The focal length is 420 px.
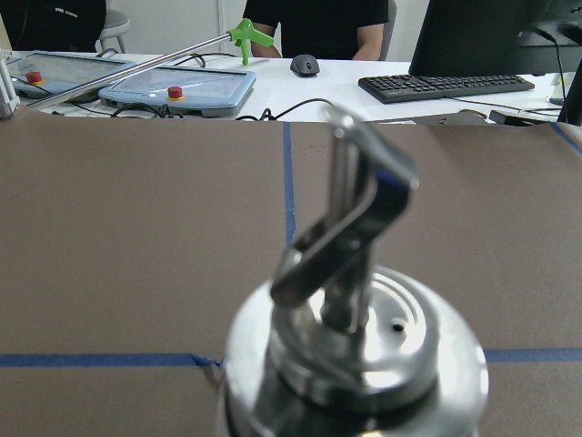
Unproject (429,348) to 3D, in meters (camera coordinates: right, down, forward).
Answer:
(0.051, 0.049, 0.157)

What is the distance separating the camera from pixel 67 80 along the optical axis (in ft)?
3.033

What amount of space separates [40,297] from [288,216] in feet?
0.737

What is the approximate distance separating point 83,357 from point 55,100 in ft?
2.362

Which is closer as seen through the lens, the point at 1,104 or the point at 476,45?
the point at 1,104

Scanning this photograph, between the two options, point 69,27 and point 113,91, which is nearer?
point 113,91

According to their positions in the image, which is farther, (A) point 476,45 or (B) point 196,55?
(B) point 196,55

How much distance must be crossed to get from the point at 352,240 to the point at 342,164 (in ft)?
0.083

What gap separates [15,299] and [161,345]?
0.126 meters

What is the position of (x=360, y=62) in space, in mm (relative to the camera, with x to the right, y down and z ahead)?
(199, -450, 1224)

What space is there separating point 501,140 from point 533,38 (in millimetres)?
248

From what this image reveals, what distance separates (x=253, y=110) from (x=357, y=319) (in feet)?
2.608

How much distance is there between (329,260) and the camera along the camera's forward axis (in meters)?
0.144

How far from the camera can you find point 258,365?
164 millimetres

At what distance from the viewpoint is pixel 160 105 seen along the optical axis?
0.838 meters

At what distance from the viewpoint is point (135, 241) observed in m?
0.383

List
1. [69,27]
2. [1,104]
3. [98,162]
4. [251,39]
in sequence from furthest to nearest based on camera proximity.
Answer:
[69,27], [251,39], [1,104], [98,162]

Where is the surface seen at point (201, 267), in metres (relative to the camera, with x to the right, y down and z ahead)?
(-0.078, 0.043, 0.360)

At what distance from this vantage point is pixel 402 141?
0.577m

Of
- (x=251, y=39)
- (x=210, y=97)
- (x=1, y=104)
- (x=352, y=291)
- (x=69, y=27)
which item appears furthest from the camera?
(x=69, y=27)

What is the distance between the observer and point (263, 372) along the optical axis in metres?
0.161

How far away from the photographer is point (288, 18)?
57.22 inches

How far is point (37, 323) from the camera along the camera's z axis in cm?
30.4
